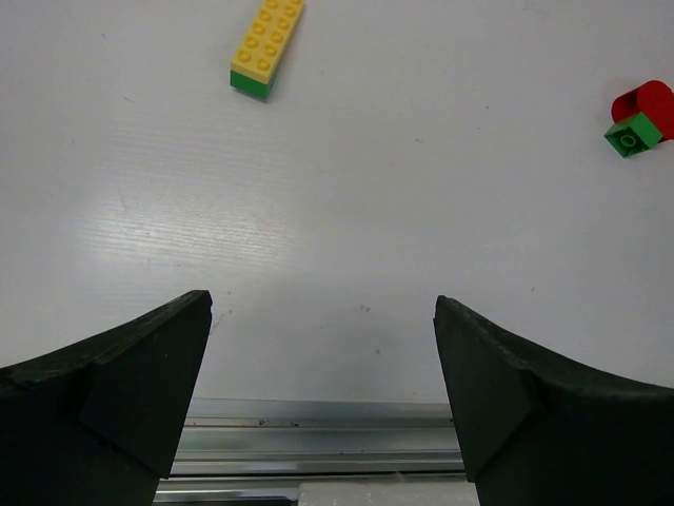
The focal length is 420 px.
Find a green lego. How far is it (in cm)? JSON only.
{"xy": [633, 136], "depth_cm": 38.8}
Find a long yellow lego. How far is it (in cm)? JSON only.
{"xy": [260, 50], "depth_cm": 33.1}
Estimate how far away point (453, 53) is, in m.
0.388
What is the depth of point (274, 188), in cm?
35.9
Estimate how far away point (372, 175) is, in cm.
37.2
